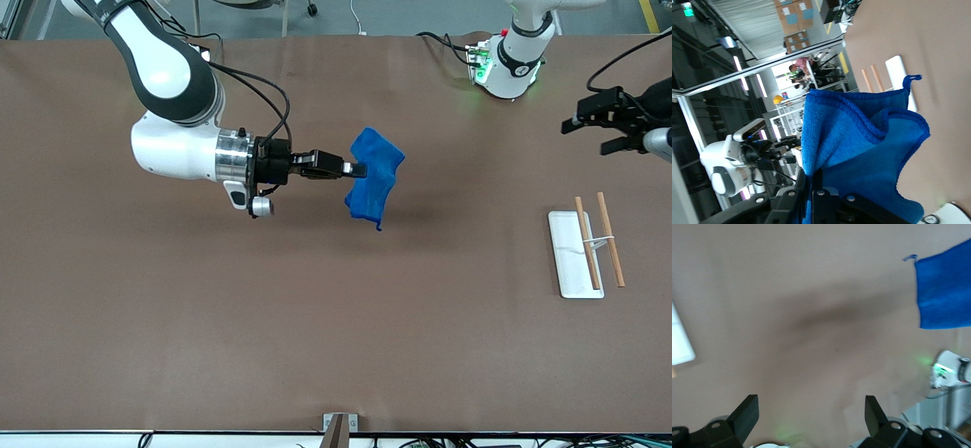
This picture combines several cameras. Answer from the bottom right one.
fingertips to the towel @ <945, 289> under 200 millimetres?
No.
